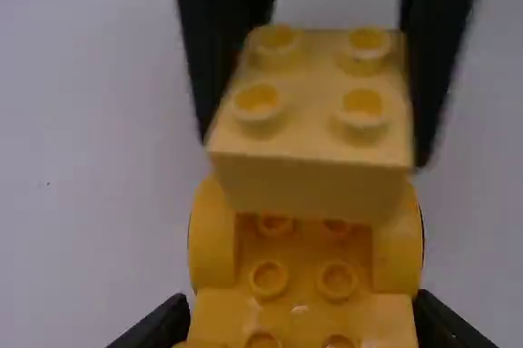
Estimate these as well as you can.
- What 3D move, in the hand's own frame, puts the fingertips on the pale yellow block at 313,167?
- right 0.2 cm, up 4.9 cm, back 1.4 cm
